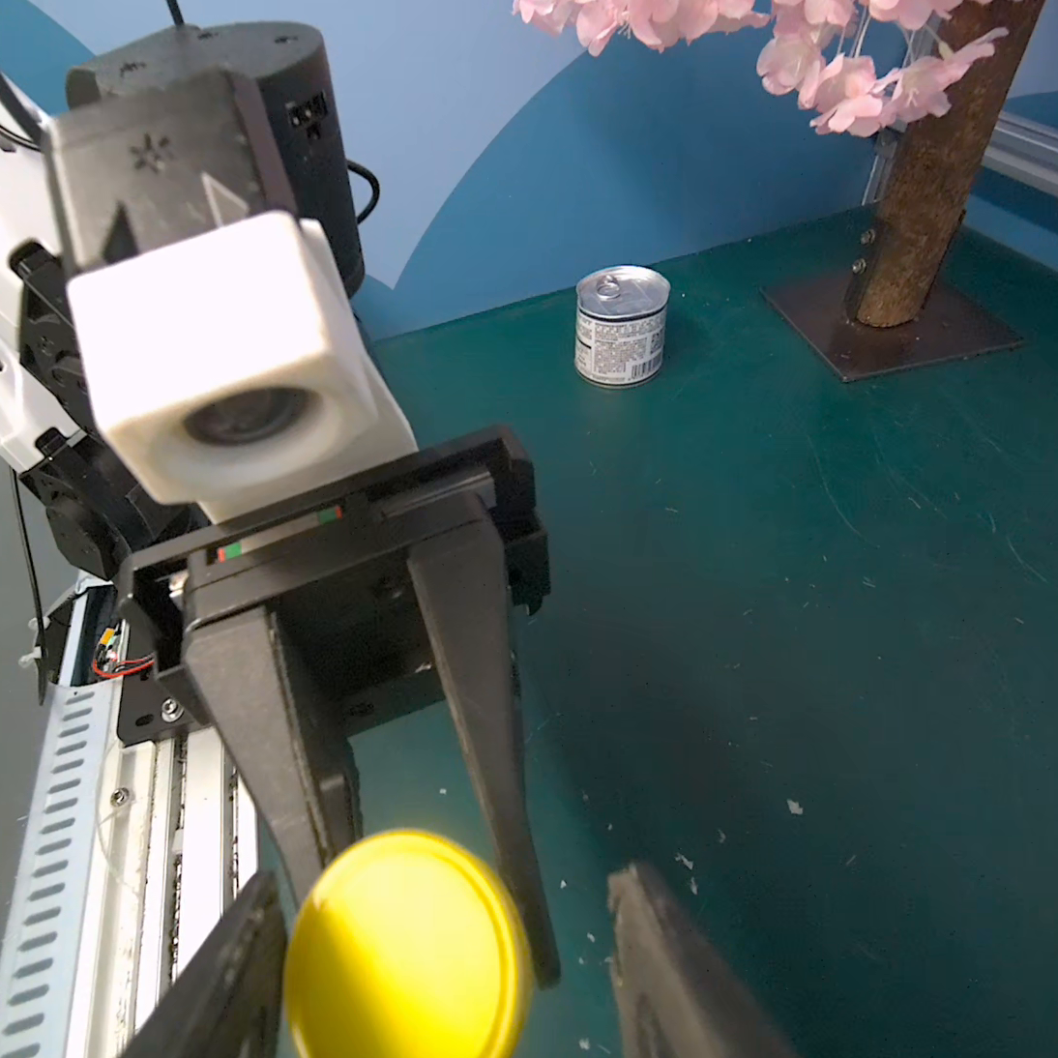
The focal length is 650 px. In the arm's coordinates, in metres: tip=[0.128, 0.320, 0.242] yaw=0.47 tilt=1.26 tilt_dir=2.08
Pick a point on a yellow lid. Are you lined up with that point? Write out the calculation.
Yellow lid: pixel (405, 981)
Going straight down, the gripper lands at: (441, 914)
Error right in the picture ≈ -0.004 m
Error up in the picture ≈ -0.009 m
Picture right, in the arm's axes = (cos(yaw), sin(yaw)) = (cos(0.47), sin(0.47)) = (0.892, 0.453)
Picture up, in the arm's axes = (-sin(yaw), cos(yaw)) = (-0.453, 0.892)
Move = error right × picture right + error up × picture up = -0.004 × (0.892, 0.453) + (-0.009) × (-0.453, 0.892) = (0.001, -0.010) m
Target = tip + move = (0.128, 0.320) + (0.001, -0.010) = (0.129, 0.310) m
Distance to move = √(0.001² + (-0.010)²) = 0.010 m
Lined up (within 0.02 m)? 0.010 < 0.02, so yes
